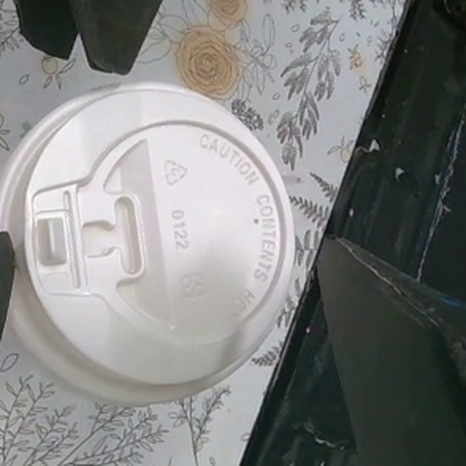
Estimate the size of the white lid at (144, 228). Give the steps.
Real span ≈ 8.3 cm
Opposite edges: (123, 86), (170, 396)
Span in the image = √((170 − 123)² + (396 − 86)²) = 314 px
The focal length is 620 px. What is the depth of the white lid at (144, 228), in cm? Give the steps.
Depth = focal length × real span ÷ span in the image = 620 × 8.3 ÷ 314 = 16.4 cm
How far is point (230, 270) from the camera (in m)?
0.169
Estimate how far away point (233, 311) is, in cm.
16.6
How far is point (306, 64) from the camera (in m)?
0.371
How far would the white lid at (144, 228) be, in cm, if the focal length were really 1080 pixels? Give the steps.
Depth = focal length × real span ÷ span in the image = 1080 × 8.3 ÷ 314 = 28.5 cm
